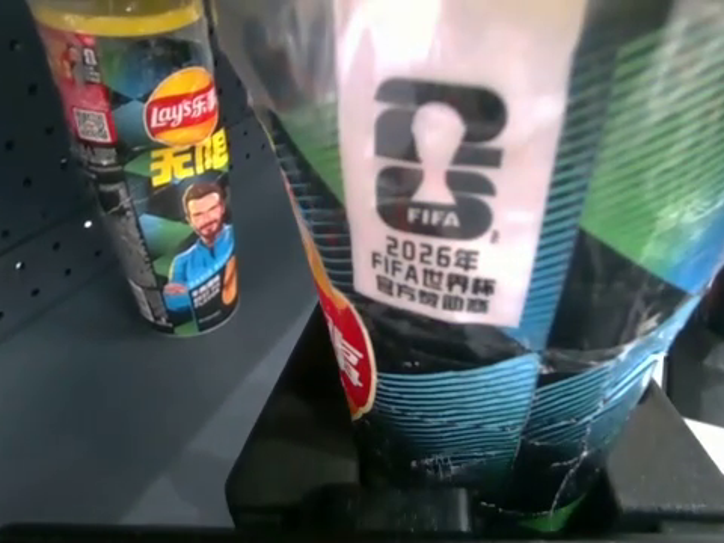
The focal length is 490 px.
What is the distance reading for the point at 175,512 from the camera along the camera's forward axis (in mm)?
251

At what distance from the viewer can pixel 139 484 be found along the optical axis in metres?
0.26

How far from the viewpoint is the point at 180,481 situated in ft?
0.86

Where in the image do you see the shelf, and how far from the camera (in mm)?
[110,423], 285 mm

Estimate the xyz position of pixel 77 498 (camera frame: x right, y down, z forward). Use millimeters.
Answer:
(-139, 112, 252)

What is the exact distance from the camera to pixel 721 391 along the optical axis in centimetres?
40.2

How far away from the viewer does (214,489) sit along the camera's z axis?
261mm

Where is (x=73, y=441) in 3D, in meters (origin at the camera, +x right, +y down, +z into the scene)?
(-0.154, 0.091, 0.276)

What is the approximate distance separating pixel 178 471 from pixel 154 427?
0.106 feet

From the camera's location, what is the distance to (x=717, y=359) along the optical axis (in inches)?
16.68

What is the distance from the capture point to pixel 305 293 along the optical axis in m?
0.39

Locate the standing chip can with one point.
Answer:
[168, 180]

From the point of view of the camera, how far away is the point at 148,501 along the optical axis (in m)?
0.25

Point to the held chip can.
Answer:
(533, 227)
